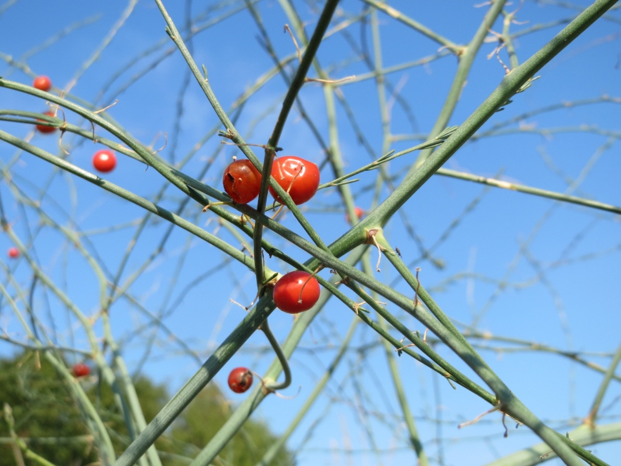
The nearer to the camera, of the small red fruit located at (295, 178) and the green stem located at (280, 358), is the small red fruit.
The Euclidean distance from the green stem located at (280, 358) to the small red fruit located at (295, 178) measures 38mm.
